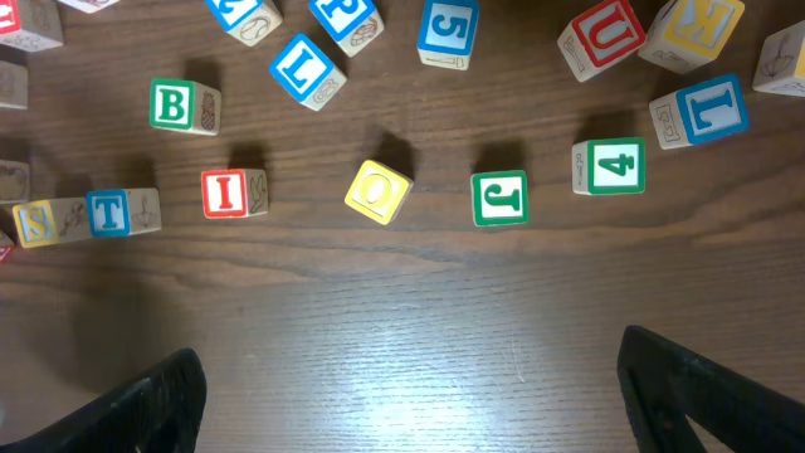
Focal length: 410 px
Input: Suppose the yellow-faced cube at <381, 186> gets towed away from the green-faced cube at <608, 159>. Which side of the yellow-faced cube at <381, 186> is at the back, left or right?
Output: Right
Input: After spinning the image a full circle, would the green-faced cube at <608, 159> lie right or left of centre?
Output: Right
